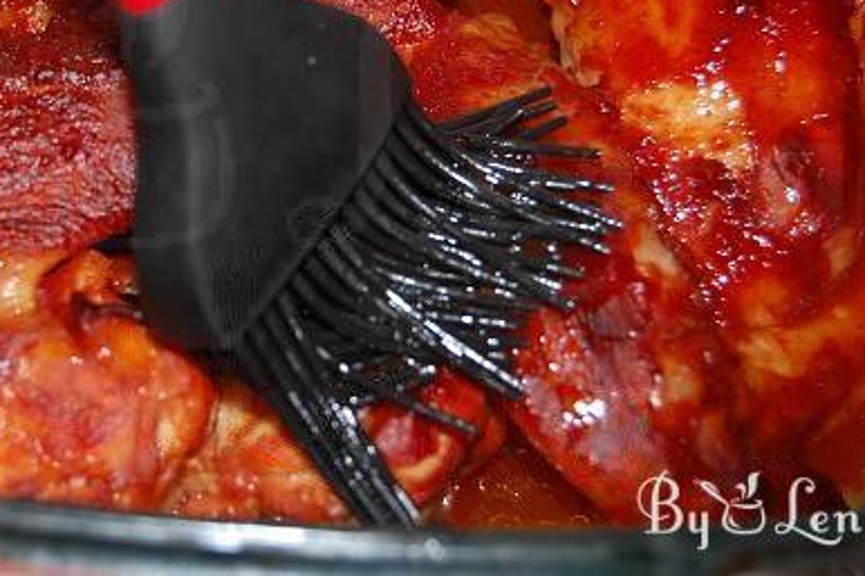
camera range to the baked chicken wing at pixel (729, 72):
12.8in
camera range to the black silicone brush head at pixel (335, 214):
11.2in
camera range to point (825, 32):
12.8in
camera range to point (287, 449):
11.7in
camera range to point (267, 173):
10.8in
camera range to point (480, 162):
12.0in
